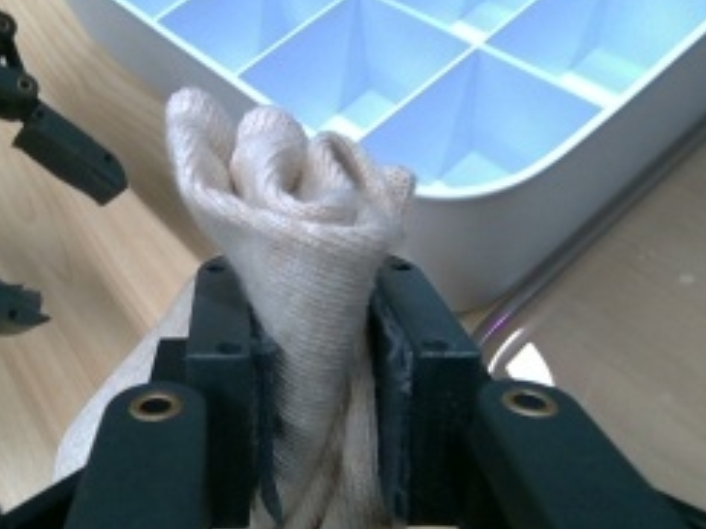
1. Estimate the distance between the camera and the spot at pixel [405, 379]. Answer in a sentence.
The camera is separated from the spot at pixel [405, 379] by 7.7cm.
2. Estimate the distance that separates the spot at pixel [434, 451] and the spot at pixel [643, 417]. Answer in a sentence.
The segment joining the spot at pixel [434, 451] and the spot at pixel [643, 417] has a length of 16.1cm.
3. the spot at pixel [663, 138] further from lens than the spot at pixel [445, 207]
yes
4. Need the farther of the spot at pixel [108, 483] and the spot at pixel [434, 451] from the camera. Answer in a sentence.
Comparing the spot at pixel [108, 483] with the spot at pixel [434, 451], the object at greater depth is the spot at pixel [434, 451].
5. Checking: how far is the spot at pixel [663, 138] from the spot at pixel [405, 379]? Answer in a sentence.
The distance of the spot at pixel [663, 138] from the spot at pixel [405, 379] is about 20.4cm.
6. Report the depth value at the spot at pixel [643, 417]. Answer in a sentence.
The camera sees the spot at pixel [643, 417] at a depth of 21.5cm.
7. Next, the distance between the spot at pixel [445, 207] and the spot at pixel [643, 335]. Answer in a sentence.
Measured point to point, the spot at pixel [445, 207] and the spot at pixel [643, 335] are 9.7cm apart.
